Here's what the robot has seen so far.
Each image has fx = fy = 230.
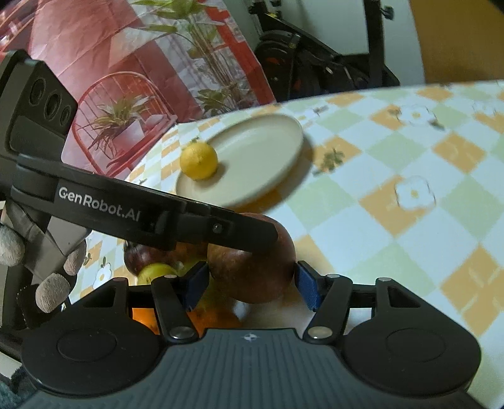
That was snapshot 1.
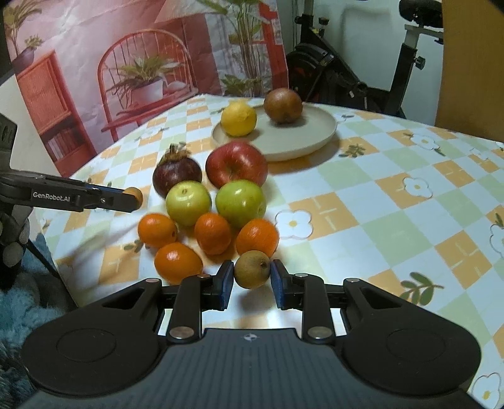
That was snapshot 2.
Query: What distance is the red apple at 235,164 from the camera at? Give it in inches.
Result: About 9.2 inches.
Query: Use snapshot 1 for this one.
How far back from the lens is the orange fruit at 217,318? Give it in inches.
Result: About 6.0 inches.
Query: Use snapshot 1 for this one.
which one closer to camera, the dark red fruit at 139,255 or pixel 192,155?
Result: The dark red fruit at 139,255.
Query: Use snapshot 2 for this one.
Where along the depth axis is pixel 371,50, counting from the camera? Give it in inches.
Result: About 36.5 inches.
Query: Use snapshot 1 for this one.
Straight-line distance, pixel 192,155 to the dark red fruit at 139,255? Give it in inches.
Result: About 6.0 inches.
